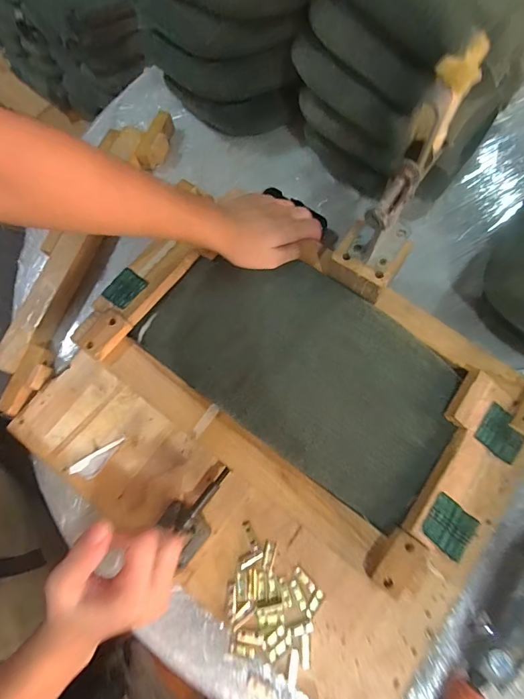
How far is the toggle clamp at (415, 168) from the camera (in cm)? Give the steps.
Endpoints: (481, 32), (357, 258)
True span: about 23.2 cm
Span in pixels = sqrt((481 - 357)^2 + (258 - 32)^2) = 258 px
Focal length: about 390 px
Depth = focal length * true span / span in pixels = 390 * 23.2 / 258 = 35.1 cm
